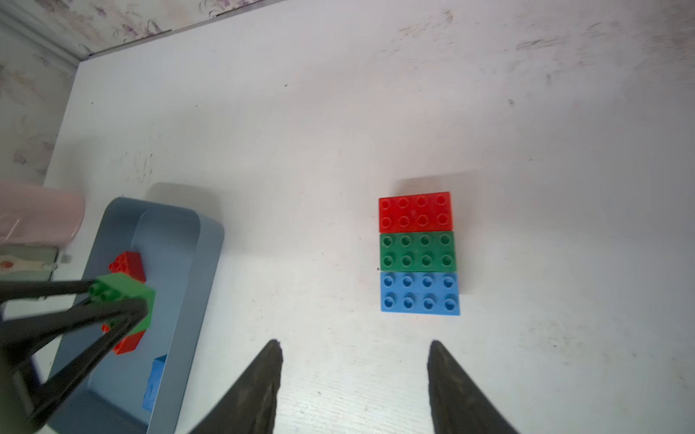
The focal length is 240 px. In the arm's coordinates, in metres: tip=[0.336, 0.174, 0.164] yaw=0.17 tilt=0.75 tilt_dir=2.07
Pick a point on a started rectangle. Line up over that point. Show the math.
Started rectangle: pixel (417, 253)
Going straight down, the gripper lands at: (391, 314)
Error right in the picture ≈ 0.025 m
Error up in the picture ≈ 0.047 m
Picture right, in the arm's axes = (cos(yaw), sin(yaw)) = (cos(0.17), sin(0.17)) = (0.986, 0.169)
Picture up, in the arm's axes = (-sin(yaw), cos(yaw)) = (-0.169, 0.986)
Move = error right × picture right + error up × picture up = 0.025 × (0.986, 0.169) + 0.047 × (-0.169, 0.986) = (0.017, 0.051) m
Goal = tip + move = (0.336, 0.174) + (0.017, 0.051) = (0.353, 0.225) m
Length of the move = √(0.017² + 0.051²) = 0.054 m
Lined up to begin with (within 0.02 m)? 0.054 ≥ 0.02, so no
